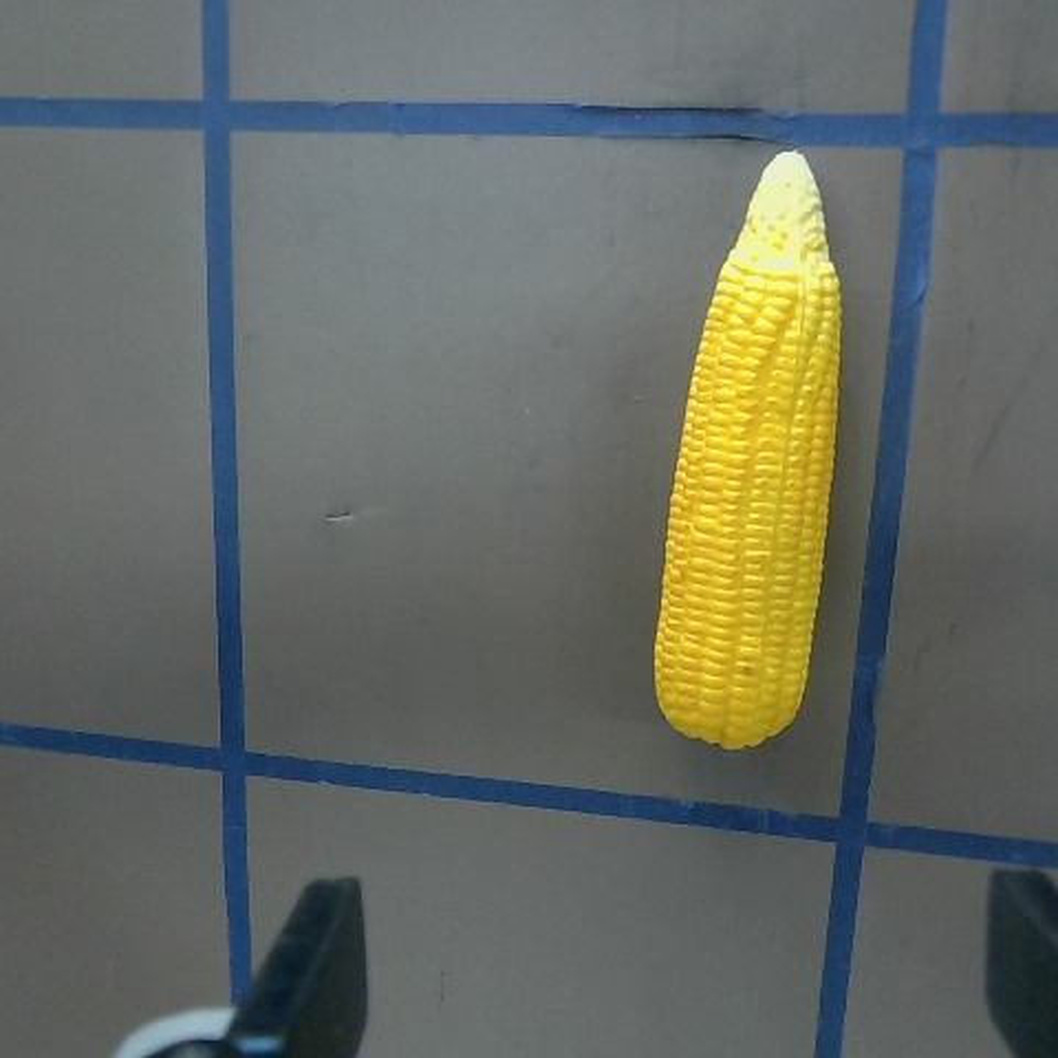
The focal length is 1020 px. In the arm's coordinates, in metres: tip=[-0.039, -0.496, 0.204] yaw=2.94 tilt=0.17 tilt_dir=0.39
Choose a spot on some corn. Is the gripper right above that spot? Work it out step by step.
Corn: at (741, 585)
Where the gripper would land: (700, 617)
Offset right in the image: about 0.012 m
Offset up in the image: about 0.011 m
Image right, in the arm's axes = (cos(yaw), sin(yaw)) = (cos(2.94), sin(2.94)) = (-0.980, 0.200)
Image up, in the arm's axes = (-sin(yaw), cos(yaw)) = (-0.200, -0.980)
Move = offset right * image right + offset up * image up = 0.012 * (-0.980, 0.200) + 0.011 * (-0.200, -0.980) = (-0.014, -0.008) m
New position = tip + move = (-0.039, -0.496) + (-0.014, -0.008) = (-0.053, -0.504) m
Length of the move = sqrt((-0.014)^2 + (-0.008)^2) = 0.016 m
Lined up (within 0.02 m)? 0.016 < 0.02, so yes
